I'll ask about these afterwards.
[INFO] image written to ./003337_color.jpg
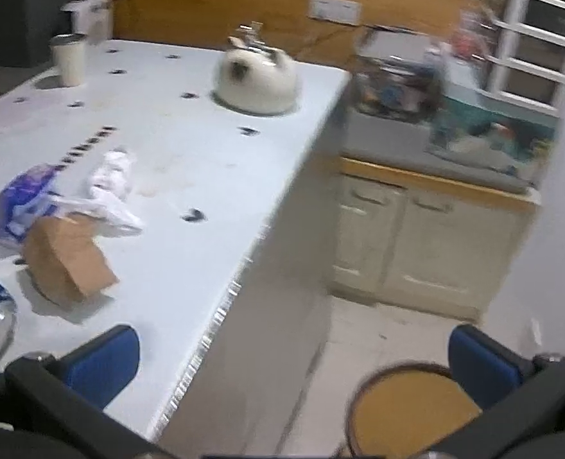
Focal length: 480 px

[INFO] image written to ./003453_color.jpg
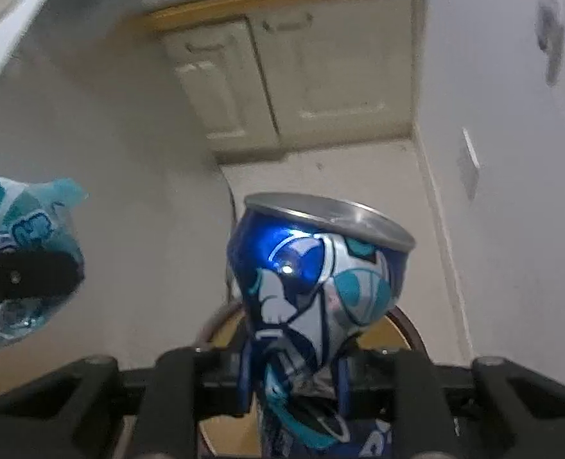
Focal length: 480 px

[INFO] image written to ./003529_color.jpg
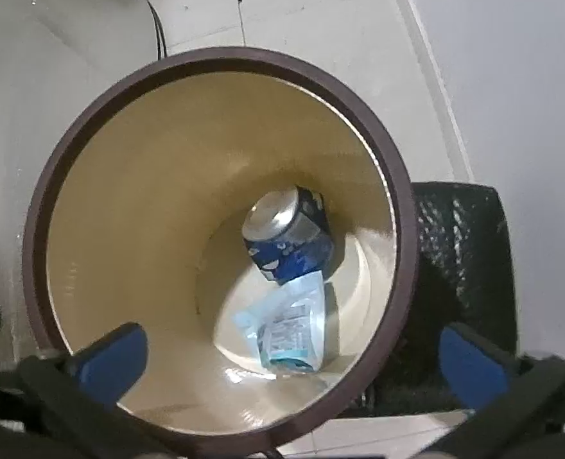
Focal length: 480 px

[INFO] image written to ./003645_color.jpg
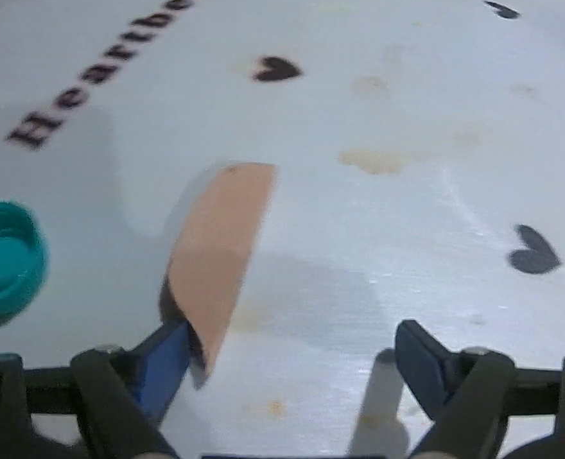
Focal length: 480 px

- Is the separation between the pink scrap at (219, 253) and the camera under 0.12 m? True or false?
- false
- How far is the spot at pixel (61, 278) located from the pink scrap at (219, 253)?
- about 0.068 m
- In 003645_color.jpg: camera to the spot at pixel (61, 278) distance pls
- about 0.181 m
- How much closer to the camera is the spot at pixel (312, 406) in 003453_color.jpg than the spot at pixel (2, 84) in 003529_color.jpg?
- 0.350 m
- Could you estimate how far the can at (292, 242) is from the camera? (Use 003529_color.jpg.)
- about 0.447 m
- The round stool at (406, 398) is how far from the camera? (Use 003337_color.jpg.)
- about 0.740 m
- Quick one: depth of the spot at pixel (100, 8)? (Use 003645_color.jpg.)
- about 0.319 m
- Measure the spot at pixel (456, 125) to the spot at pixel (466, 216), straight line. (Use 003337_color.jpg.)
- about 0.261 m
